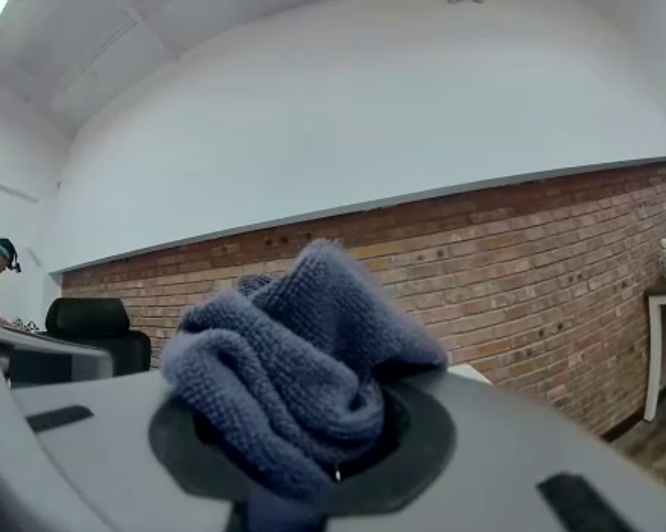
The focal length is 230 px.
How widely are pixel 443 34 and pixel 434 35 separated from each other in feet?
0.204

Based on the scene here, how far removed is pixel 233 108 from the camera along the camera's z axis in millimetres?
1006

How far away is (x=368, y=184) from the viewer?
2.792 ft

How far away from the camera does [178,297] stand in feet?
3.613

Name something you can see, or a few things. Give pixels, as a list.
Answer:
- cloth [300, 364]

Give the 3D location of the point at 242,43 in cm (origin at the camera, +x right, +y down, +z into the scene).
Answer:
(-60.3, -154.5, 108.2)

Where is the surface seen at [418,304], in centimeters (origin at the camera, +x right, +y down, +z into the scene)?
(34.3, 15.8, 91.1)

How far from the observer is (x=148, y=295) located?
3.756ft

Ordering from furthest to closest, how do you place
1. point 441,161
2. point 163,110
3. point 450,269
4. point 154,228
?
point 163,110, point 154,228, point 450,269, point 441,161

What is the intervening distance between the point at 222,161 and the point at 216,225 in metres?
0.334

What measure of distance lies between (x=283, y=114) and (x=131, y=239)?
1.111 metres

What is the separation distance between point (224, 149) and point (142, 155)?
0.730 m

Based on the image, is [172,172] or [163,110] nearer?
[172,172]

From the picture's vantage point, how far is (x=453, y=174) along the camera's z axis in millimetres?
804

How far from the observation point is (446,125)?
823mm

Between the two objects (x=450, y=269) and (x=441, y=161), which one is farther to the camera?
(x=450, y=269)

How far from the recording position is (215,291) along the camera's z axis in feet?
3.499

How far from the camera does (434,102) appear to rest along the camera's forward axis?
0.839 meters
